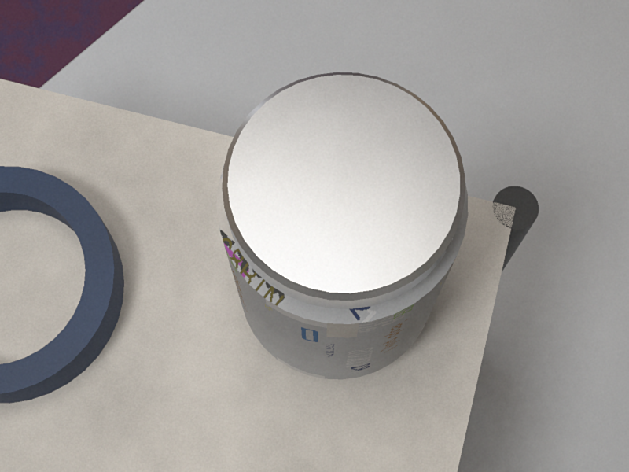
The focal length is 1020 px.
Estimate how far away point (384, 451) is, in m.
0.435
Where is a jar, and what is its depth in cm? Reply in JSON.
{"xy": [341, 220], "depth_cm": 32.4}
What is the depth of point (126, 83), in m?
0.790
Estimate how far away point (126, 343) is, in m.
0.449
